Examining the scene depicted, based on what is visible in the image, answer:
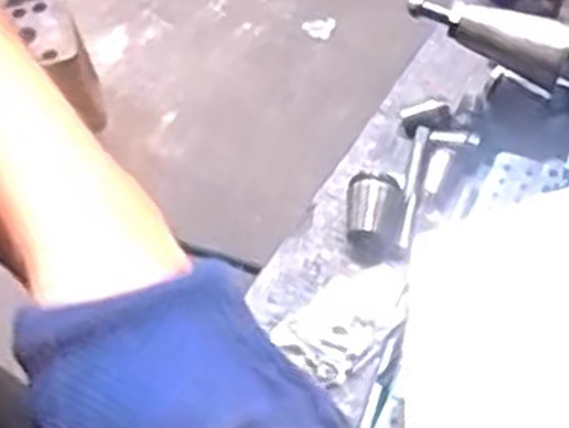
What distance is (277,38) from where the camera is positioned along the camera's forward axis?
6.063 feet

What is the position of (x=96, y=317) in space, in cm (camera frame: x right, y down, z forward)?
(-4.9, 2.7, 27.4)

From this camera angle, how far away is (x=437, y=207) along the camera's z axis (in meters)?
0.596

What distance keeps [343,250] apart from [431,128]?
0.099 m

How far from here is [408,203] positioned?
0.597 m

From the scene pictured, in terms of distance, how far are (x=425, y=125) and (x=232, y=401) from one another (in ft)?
1.290

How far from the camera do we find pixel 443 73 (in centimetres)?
66.5

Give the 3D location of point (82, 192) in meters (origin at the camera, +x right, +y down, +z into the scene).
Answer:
(-0.058, -0.006, 0.305)

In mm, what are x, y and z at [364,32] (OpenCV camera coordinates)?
(146, -331, 1832)

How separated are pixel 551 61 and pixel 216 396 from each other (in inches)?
14.59

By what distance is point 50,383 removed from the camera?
0.270 m

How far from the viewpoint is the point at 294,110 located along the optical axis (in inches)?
68.85

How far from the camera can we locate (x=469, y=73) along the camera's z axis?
2.136ft

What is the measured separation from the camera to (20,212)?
300 millimetres

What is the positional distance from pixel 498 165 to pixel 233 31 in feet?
4.304

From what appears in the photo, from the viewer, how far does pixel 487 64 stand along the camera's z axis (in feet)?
2.107
